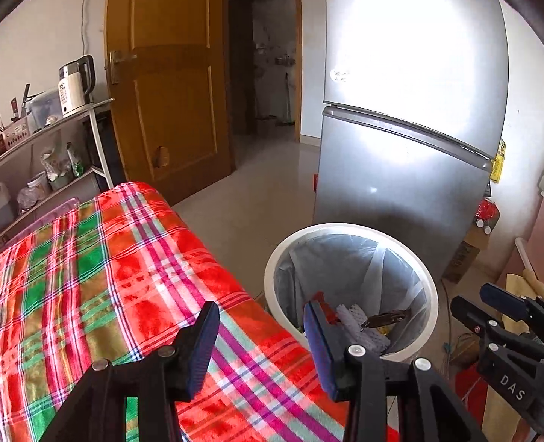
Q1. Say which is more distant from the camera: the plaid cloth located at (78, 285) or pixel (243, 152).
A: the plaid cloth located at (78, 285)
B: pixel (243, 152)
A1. B

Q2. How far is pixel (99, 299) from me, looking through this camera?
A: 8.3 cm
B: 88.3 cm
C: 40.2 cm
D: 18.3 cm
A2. D

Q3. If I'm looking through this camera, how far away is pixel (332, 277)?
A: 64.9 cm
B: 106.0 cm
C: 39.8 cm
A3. C

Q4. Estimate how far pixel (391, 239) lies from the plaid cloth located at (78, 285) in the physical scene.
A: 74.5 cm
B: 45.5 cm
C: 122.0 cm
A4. B

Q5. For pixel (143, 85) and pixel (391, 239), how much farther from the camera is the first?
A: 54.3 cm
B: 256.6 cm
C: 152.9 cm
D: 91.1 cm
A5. A

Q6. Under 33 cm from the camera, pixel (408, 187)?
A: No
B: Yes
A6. A

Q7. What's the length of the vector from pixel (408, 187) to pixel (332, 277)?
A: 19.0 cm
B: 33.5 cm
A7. B

